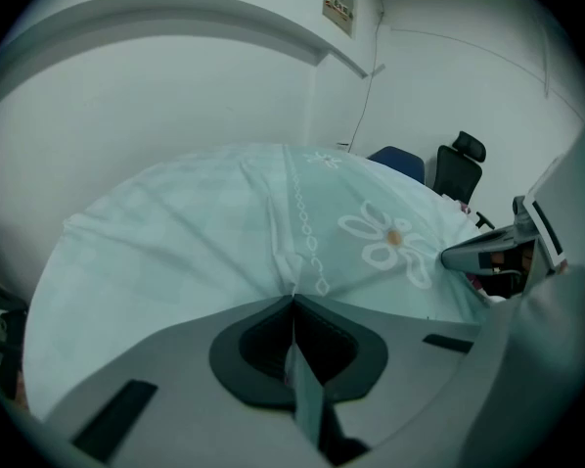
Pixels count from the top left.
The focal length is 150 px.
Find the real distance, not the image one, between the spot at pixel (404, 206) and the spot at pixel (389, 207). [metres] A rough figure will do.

0.05 metres.

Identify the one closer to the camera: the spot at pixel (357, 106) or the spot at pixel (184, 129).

The spot at pixel (184, 129).

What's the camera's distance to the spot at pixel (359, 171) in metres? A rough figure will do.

0.37 metres.

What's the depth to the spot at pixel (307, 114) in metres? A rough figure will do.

0.97 metres.

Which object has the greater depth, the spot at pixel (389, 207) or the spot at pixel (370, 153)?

The spot at pixel (370, 153).

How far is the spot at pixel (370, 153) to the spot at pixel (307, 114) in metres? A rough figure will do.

0.81 metres.

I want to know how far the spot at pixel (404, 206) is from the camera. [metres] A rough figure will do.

0.26 metres.

